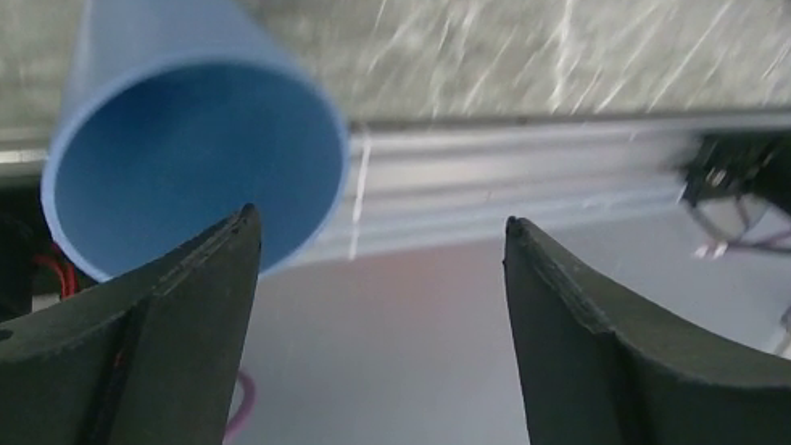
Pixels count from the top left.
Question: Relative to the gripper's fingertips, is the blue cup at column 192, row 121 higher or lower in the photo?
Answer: In the photo, the blue cup at column 192, row 121 appears higher than the gripper's fingertips.

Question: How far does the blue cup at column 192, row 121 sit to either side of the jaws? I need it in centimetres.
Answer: 9 centimetres left or so.

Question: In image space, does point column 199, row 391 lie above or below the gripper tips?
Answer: In the picture, point column 199, row 391 is below the gripper tips.

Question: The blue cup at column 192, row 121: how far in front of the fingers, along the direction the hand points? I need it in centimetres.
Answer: About 10 centimetres.

